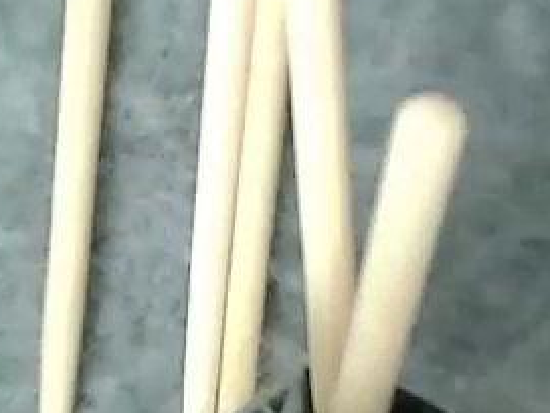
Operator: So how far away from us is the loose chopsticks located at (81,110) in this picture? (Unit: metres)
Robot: 0.138 meters
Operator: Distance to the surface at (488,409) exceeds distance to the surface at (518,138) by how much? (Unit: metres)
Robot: 0.022 meters
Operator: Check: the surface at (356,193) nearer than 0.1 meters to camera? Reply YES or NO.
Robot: NO
